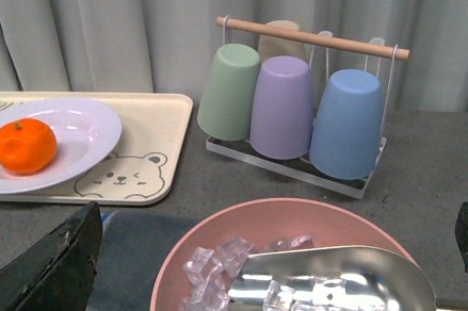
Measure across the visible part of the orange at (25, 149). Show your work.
Real size ≈ 7.1 cm
Opposite edges: (16, 120), (33, 172)
Size in the image = √((33 - 16)² + (172 - 120)²) = 55 px
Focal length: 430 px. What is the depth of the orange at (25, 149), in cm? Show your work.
Distance from the camera = focal length · real size / size in the image = 430 · 7.1 / 55 = 55.5 cm
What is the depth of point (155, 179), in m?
0.547
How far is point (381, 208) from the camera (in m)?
0.508
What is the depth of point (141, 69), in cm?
70.8
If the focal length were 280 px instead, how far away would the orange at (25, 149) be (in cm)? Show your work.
Distance from the camera = focal length · real size / size in the image = 280 · 7.1 / 55 = 36.1 cm
